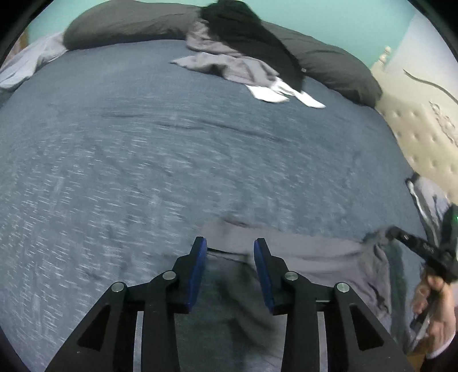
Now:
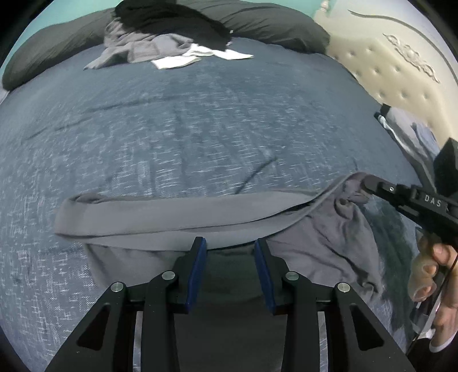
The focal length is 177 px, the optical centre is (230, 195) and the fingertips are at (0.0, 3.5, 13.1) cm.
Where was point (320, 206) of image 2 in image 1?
[364, 248]
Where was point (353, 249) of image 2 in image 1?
[379, 281]
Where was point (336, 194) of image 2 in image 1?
[376, 240]
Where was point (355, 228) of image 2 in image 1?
[384, 266]
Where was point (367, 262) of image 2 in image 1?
[386, 291]
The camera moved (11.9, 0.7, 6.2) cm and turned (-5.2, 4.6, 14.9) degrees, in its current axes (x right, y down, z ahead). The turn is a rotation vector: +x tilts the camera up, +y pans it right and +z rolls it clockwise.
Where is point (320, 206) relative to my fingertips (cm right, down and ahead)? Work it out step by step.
In image 1: (364, 248)
Lens distortion: too large to triangulate
Estimated depth ≈ 17.9 cm
Right of the camera ≈ 10.1 cm
Down from the camera ≈ 1.2 cm
From the fingertips = (right, down, depth) - fingertips = (10.1, 1.2, 17.9) - (0.0, 3.5, 13.1) = (10.1, -2.3, 4.8) cm
Is that point where the fingertips would close? no
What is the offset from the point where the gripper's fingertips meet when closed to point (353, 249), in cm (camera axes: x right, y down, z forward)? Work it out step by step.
In image 1: (379, 281)
Lens distortion: too large to triangulate
Estimated depth ≈ 16.0 cm
Right of the camera ≈ 14.1 cm
Down from the camera ≈ 6.3 cm
From the fingertips = (right, down, depth) - fingertips = (14.1, 6.3, 16.0) - (0.0, 3.5, 13.1) = (14.1, 2.8, 2.9) cm
Is that point where the fingertips would close? no
